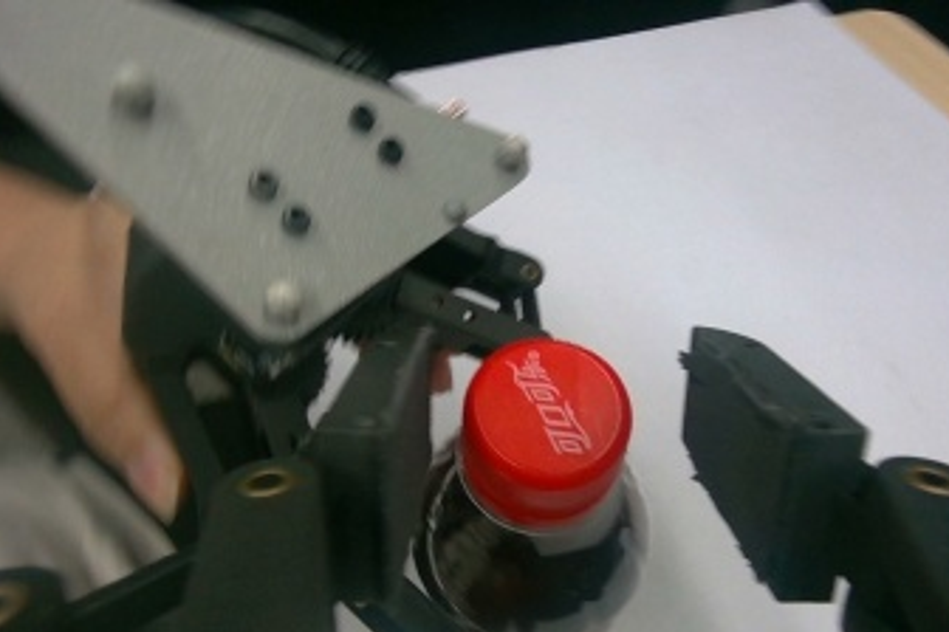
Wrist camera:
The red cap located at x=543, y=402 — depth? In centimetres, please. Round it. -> Roughly 11 cm.
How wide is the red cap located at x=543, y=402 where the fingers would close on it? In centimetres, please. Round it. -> roughly 3 cm
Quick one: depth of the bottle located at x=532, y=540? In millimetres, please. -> The depth is 126 mm.
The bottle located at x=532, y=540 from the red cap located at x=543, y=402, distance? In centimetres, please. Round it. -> They're about 3 cm apart.
